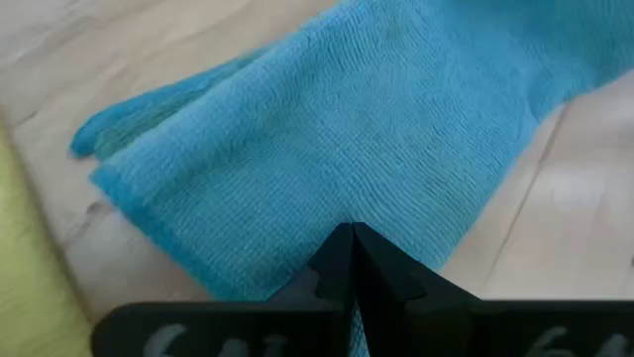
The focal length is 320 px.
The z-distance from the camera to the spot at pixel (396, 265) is 73 mm.
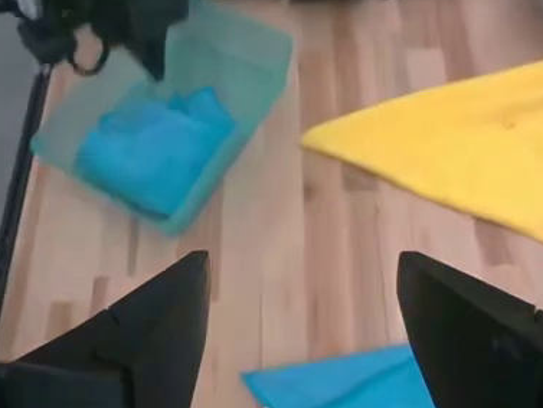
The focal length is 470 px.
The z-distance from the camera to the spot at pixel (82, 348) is 62 mm.
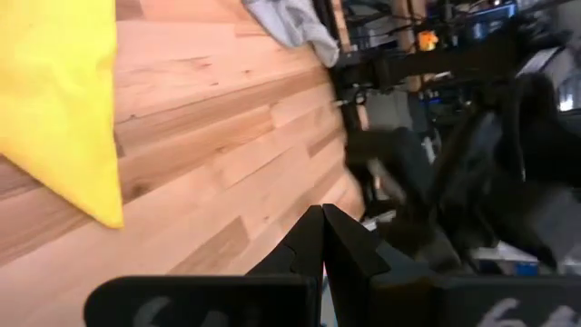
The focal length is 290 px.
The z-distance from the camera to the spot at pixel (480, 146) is 237 mm.
